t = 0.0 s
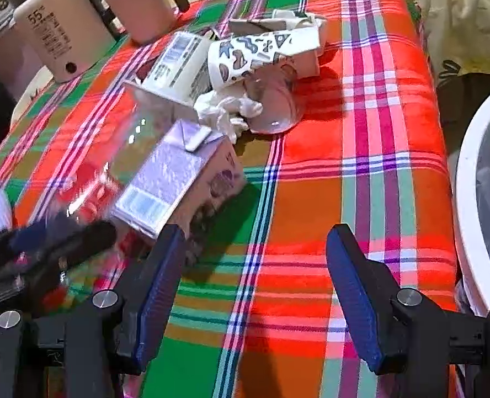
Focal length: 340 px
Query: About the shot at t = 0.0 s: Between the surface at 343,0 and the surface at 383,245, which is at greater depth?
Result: the surface at 343,0
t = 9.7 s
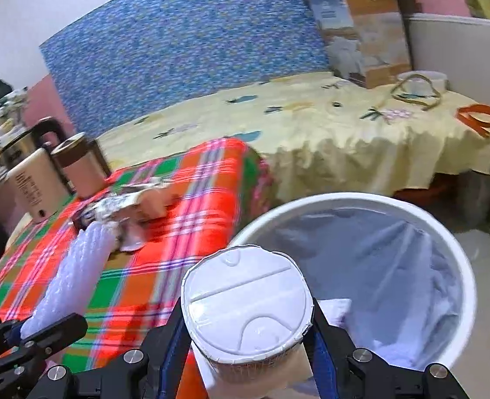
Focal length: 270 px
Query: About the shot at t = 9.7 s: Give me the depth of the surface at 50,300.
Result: about 13.7 centimeters
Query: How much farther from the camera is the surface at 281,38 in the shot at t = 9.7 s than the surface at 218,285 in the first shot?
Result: 111.5 centimeters
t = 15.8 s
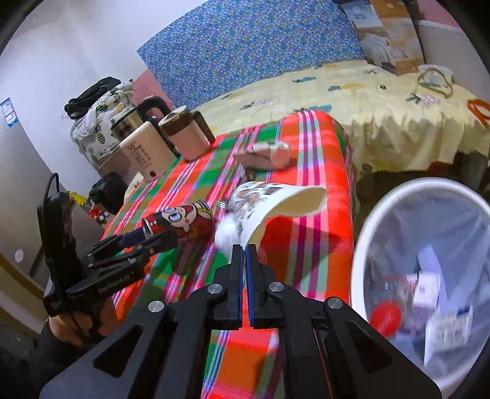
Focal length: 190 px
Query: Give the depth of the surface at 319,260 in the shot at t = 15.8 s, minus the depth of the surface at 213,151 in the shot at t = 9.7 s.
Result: -34.6 centimeters
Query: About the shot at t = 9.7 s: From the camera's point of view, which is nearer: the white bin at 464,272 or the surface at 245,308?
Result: the surface at 245,308
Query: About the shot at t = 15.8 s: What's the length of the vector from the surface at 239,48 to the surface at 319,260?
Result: about 144.0 centimeters
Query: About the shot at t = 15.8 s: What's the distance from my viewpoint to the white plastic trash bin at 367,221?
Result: about 16.4 centimeters
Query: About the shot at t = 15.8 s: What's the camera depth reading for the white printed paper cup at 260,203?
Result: about 14.6 centimeters
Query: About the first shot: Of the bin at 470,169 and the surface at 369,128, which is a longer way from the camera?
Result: the surface at 369,128
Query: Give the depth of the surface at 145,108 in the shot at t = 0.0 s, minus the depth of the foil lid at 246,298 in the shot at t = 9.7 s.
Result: 13.0 centimeters
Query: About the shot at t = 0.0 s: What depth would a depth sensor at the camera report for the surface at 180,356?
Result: about 16.7 centimeters
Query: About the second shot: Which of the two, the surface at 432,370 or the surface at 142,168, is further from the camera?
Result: the surface at 142,168
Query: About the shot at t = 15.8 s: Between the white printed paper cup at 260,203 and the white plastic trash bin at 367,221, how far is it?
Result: about 12.1 centimeters
